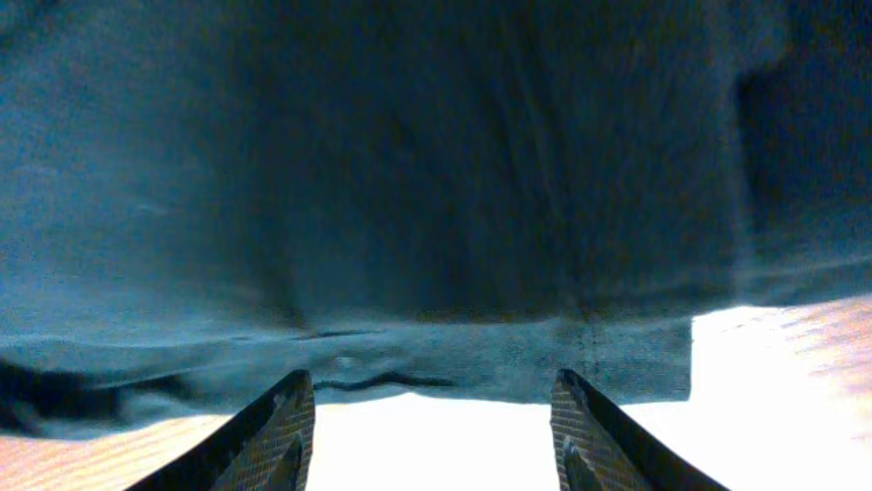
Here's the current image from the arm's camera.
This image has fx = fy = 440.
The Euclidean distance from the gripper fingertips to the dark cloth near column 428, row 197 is 5 centimetres.
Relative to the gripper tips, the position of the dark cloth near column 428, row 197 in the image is higher.
